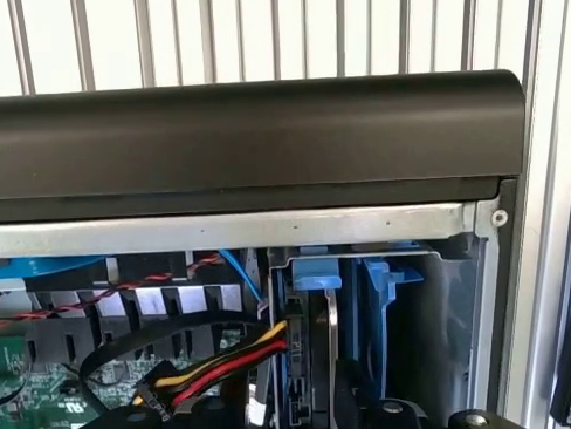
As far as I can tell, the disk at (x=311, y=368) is 172 millimeters from the camera.
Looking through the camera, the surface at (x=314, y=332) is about 169 millimeters away.
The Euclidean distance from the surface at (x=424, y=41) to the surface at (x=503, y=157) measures 189 millimeters.
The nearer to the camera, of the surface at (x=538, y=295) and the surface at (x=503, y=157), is the surface at (x=503, y=157).
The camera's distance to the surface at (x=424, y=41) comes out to 302 millimeters.
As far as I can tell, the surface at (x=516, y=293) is 339 millimeters from the camera.
